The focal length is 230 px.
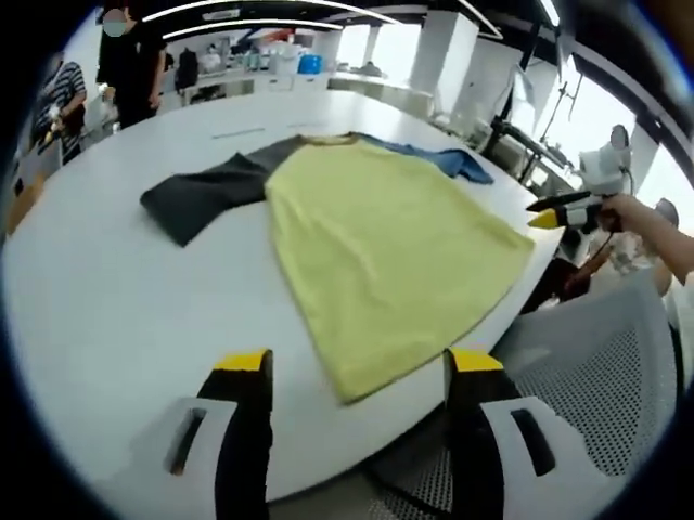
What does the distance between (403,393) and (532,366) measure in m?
0.118

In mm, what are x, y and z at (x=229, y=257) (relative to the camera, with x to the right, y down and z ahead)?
(-121, 2, 195)

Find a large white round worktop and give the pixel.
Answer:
[98,325]

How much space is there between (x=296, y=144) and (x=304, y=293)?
31.1 centimetres

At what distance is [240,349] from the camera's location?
0.143 metres

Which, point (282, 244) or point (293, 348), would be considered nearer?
point (293, 348)

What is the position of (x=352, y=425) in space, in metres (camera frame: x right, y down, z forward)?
(-0.002, 0.112, 0.121)

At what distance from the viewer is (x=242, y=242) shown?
21.1 cm

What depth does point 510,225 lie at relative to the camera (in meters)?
0.335

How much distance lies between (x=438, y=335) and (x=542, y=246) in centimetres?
32.0

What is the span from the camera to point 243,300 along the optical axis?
0.170 meters

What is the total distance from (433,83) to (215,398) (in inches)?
180.51

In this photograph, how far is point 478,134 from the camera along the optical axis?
1.947 metres

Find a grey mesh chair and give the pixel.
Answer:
(606,379)

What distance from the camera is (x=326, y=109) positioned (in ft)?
2.066

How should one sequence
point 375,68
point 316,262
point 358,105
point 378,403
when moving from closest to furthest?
point 378,403 → point 316,262 → point 358,105 → point 375,68

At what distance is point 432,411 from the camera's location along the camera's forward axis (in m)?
0.134

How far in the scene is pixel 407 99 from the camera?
270.6 centimetres

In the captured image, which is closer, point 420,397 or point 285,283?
point 420,397
